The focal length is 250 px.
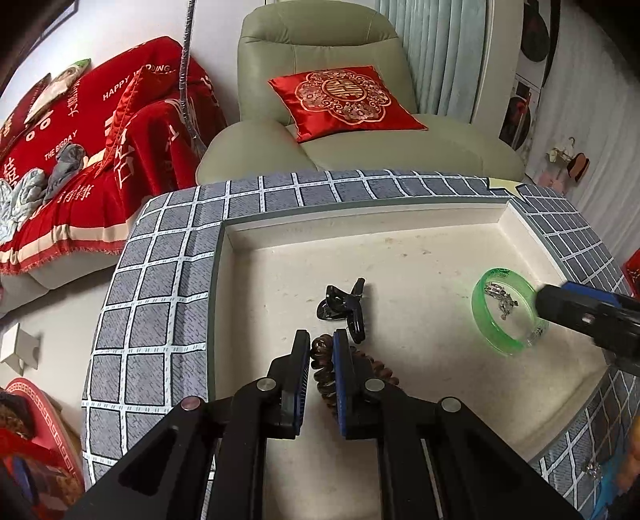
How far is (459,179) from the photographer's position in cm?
28.9

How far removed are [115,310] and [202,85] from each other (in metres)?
1.202

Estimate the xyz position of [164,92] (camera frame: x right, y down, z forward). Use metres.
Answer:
(-0.565, -0.646, 0.563)

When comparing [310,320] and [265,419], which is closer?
[265,419]

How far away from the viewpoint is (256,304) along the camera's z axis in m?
0.161

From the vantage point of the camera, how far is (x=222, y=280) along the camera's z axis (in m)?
0.148

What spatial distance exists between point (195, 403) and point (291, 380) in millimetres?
35

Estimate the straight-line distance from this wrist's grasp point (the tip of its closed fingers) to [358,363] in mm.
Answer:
40

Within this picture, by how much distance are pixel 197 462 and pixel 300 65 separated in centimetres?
107.1

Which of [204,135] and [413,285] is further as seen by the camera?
[204,135]

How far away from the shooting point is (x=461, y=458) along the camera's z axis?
0.043 m

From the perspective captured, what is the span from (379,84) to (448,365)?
911 mm

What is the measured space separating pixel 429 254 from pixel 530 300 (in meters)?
0.103

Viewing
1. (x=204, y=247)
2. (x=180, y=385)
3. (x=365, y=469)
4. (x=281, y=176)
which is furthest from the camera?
(x=281, y=176)

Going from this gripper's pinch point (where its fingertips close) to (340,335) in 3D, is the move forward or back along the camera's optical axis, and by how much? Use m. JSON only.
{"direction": "back", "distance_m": 0.022}

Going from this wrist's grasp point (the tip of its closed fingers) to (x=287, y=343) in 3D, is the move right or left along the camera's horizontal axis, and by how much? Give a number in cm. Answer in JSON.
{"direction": "left", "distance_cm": 2.1}

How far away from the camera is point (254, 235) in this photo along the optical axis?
0.182m

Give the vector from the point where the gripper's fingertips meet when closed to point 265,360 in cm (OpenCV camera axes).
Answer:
(-3.4, 1.6, 0.7)

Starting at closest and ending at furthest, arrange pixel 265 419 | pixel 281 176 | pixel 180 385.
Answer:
pixel 265 419
pixel 180 385
pixel 281 176

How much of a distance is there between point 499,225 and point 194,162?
2.217 feet

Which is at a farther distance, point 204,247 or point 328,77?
point 328,77

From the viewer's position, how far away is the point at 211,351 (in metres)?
0.110

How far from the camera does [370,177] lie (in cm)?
27.2

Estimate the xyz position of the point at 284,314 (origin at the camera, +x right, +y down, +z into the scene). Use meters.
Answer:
(-0.025, 0.026, 0.157)

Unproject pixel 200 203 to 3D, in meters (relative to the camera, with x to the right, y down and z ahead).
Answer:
(-0.136, -0.078, 0.242)

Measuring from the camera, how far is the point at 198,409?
6.2 centimetres

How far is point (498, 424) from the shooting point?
10.5 centimetres
